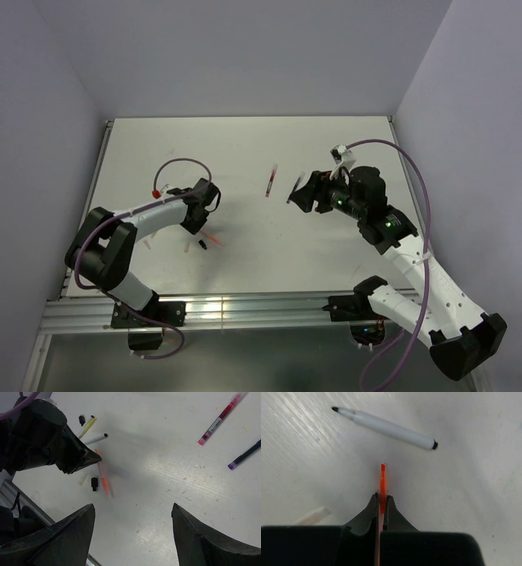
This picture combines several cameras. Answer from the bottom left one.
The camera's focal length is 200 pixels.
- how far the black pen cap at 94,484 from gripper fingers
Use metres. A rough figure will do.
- about 0.36 m
